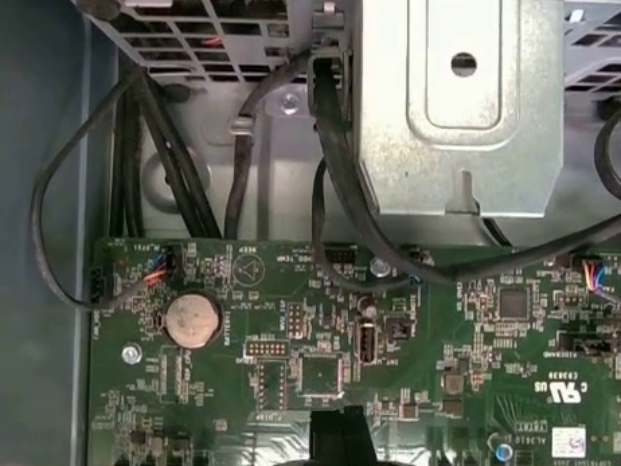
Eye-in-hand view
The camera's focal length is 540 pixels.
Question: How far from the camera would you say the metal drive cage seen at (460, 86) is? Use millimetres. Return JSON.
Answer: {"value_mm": 124}

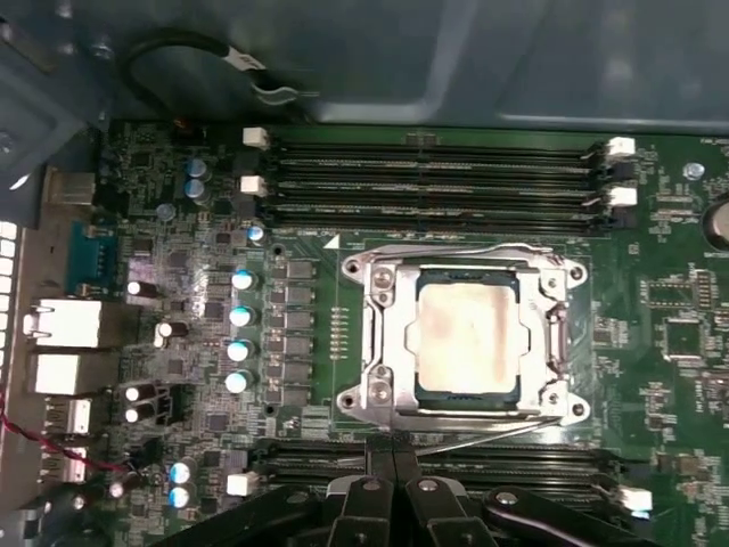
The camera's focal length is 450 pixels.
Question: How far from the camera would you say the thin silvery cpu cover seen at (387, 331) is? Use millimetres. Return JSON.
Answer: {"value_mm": 183}

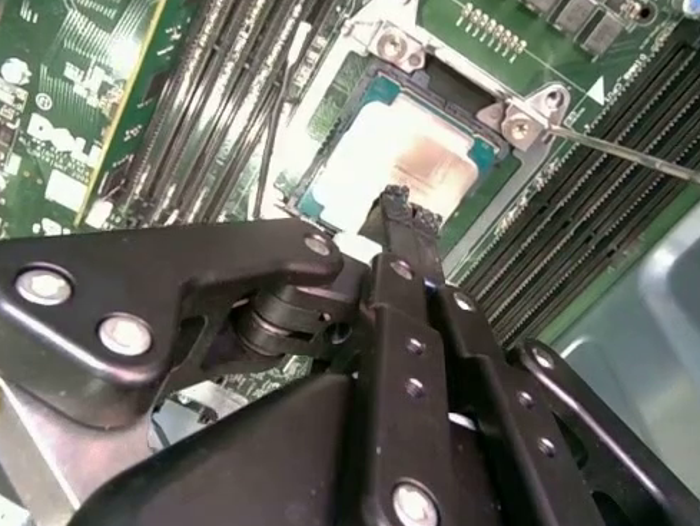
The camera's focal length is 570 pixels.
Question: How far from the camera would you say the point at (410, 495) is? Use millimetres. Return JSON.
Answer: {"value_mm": 62}

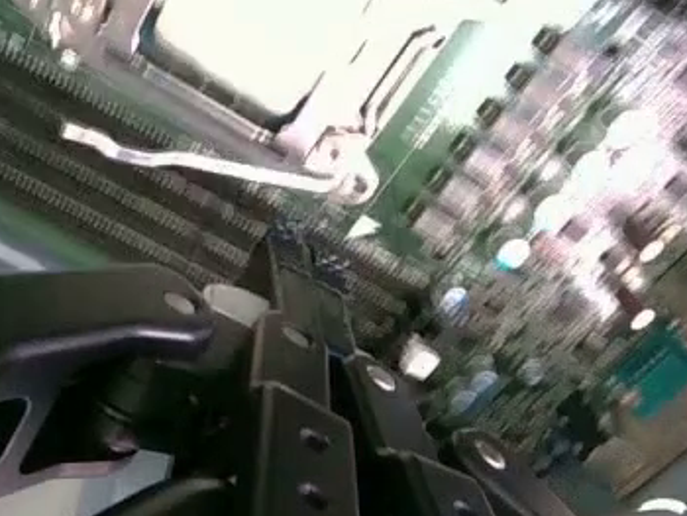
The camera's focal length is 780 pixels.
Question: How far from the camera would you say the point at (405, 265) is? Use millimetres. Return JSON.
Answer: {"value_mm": 226}

